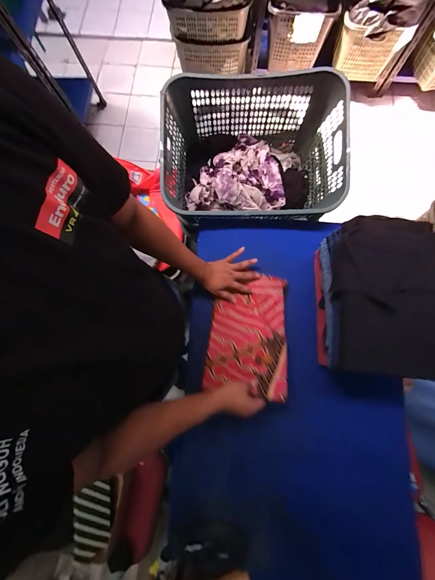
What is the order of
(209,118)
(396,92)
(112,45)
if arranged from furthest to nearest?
1. (112,45)
2. (396,92)
3. (209,118)

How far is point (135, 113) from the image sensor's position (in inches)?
66.55

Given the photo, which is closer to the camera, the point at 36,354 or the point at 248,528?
the point at 36,354

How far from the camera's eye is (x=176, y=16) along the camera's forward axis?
130.5cm

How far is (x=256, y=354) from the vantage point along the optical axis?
0.592 meters

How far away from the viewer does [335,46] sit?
139.7cm

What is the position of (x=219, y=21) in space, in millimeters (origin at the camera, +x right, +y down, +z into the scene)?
(15, -1631, 1339)

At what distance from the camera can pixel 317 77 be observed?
0.653m

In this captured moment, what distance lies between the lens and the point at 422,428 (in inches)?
34.50

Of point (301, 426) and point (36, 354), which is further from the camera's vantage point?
point (301, 426)

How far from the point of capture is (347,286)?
491 mm

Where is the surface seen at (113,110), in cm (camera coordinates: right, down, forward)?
(-79.9, -138.4, 169.8)

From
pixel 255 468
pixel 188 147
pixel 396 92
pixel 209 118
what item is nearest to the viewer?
pixel 255 468

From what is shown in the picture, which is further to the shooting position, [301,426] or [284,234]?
[284,234]

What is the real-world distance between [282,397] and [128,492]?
735mm

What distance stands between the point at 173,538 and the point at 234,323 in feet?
1.814

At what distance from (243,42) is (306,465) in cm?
228.4

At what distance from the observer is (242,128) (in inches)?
33.51

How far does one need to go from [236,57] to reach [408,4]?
95.4 centimetres

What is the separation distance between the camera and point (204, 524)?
570 millimetres

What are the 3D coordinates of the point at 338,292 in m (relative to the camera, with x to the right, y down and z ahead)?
(0.279, 0.006, 0.509)

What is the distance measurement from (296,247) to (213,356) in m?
0.510

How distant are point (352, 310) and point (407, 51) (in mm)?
1936
